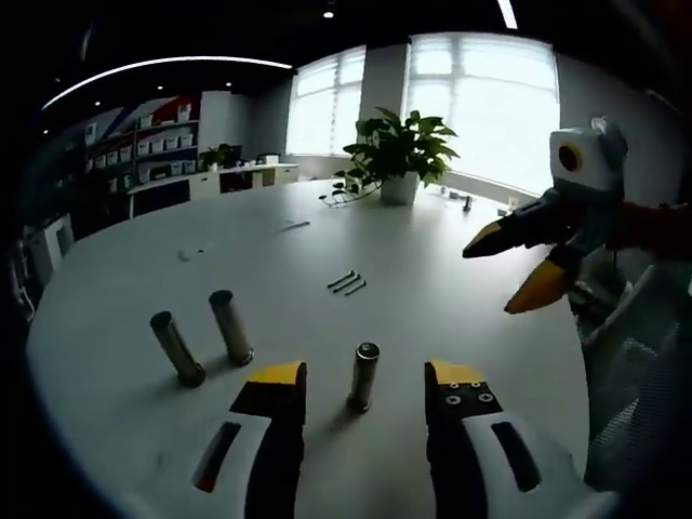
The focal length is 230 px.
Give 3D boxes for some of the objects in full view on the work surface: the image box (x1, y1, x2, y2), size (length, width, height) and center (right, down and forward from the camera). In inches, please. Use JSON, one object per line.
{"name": "metal cylinder", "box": [347, 343, 380, 413], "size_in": [0.6, 0.5, 2.5], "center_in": [0.4, 3.2, 5.2]}
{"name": "metal cylinder", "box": [209, 290, 254, 365], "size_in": [0.8, 0.7, 2.6], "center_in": [-3.6, 2.3, 6.3]}

